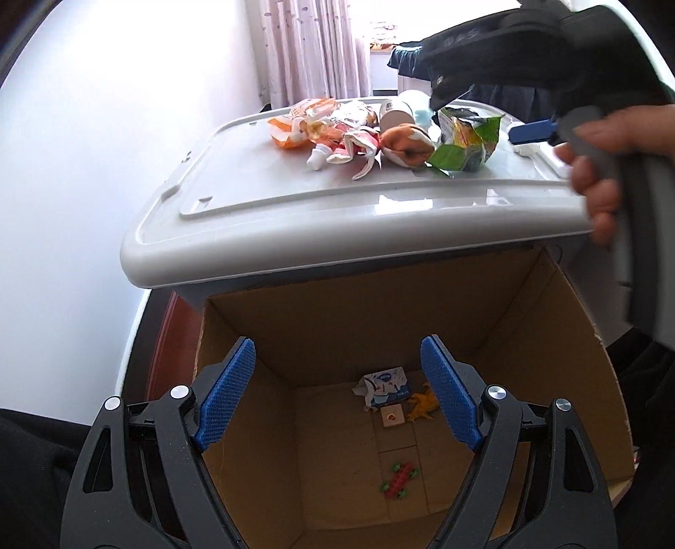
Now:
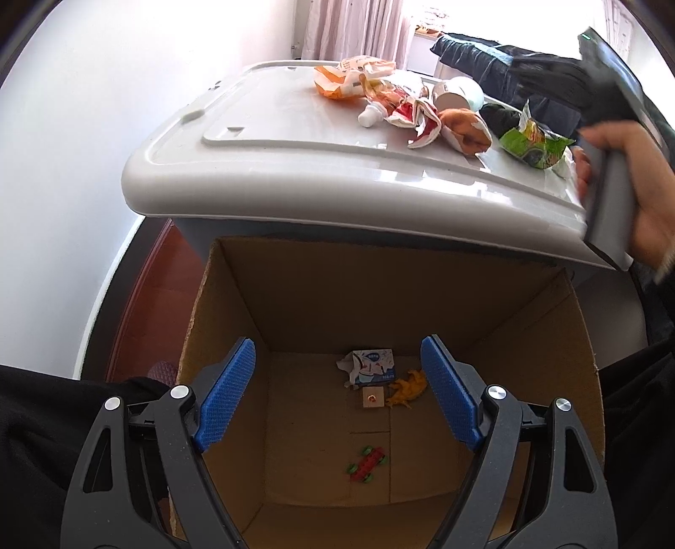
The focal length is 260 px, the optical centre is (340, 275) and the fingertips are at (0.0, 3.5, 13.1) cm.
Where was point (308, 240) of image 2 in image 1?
[281, 285]
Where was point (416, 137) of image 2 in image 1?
[363, 166]
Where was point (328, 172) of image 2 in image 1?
[279, 224]
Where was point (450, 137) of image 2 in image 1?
[392, 156]
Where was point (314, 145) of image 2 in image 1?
[269, 201]
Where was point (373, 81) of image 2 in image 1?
[315, 124]
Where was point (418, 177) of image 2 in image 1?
[366, 205]
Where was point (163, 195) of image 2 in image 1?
[155, 270]
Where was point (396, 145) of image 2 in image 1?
[344, 180]
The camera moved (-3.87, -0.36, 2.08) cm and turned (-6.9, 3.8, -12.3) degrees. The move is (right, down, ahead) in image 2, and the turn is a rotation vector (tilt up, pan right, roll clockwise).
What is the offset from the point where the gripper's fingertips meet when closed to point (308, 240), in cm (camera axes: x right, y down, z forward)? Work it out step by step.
Same point in image 1: (281, 285)
Lens distortion: small
With the camera's turn undone = (281, 285) rotated by (6.9, -3.8, 12.3) degrees = (265, 239)
Parallax in x = 265 - 308 = -43 px
Pixels from centre = 265 - 340 = -75 px
Depth = (focal length * move right - pixels from centre * move ahead) / parallax = (260 * (-3.87) - (-75) * 2.08) / (-43) = (-1006.2 - (-156)) / (-43) = -850.2 / (-43) = 19.8 cm
Right of the camera = (x - centre x) * depth / focal length = (308 - 340) * 19.8 / 260 = -2.4 cm
Down from the camera = (y - centre y) * depth / focal length = (240 - 275) * 19.8 / 260 = -2.7 cm
From the fingertips = (right, down, depth) - fingertips = (-2.4, -2.7, 19.8) - (0.0, 3.5, 13.1) = (-2.4, -6.2, 6.7) cm
Between the fingers? no
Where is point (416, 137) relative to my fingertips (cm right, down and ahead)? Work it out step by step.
Same point in image 1: (363, 166)
Lens distortion: too large to triangulate
Depth ≈ 21.4 cm
Right of the camera ≈ 7.2 cm
Down from the camera ≈ -13.1 cm
From the fingertips = (right, down, depth) - fingertips = (7.2, -13.1, 21.4) - (0.0, 3.5, 13.1) = (7.2, -16.6, 8.3) cm
Between the fingers? no
